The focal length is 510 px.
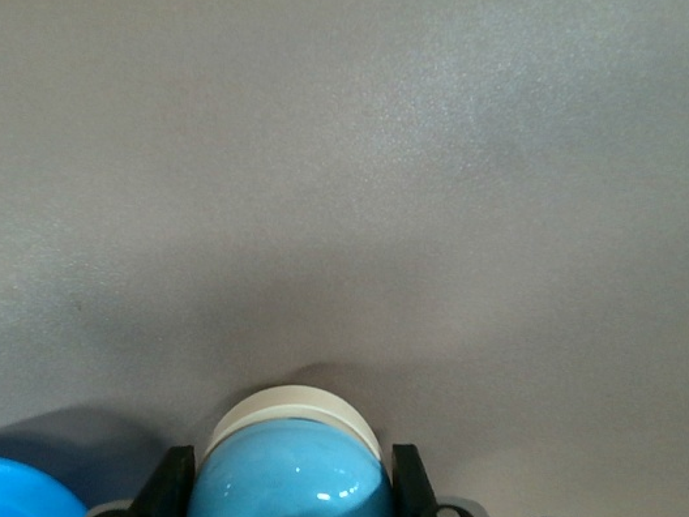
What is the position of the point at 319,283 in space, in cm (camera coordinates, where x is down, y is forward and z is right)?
(0.9, 16.7, -0.9)

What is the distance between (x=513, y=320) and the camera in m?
0.17

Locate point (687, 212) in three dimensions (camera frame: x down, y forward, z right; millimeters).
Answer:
(-15, 170, 113)

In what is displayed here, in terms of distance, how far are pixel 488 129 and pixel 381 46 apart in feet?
0.14

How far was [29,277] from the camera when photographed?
0.537 ft

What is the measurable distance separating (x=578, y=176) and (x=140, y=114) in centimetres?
14.3

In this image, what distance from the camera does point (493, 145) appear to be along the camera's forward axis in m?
0.17

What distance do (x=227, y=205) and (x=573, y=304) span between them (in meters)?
0.12

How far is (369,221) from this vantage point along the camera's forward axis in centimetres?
16.6

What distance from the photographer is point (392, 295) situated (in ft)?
0.55

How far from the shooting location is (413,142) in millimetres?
164

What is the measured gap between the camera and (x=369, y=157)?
164mm

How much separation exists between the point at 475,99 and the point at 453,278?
0.189 feet

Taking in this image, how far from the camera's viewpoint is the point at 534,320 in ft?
0.56

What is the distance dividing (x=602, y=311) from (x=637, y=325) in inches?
0.53

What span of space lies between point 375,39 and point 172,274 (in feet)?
0.33

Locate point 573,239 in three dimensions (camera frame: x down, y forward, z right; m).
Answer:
(-0.006, 0.169, 0.076)

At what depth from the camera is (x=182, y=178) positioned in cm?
16.3
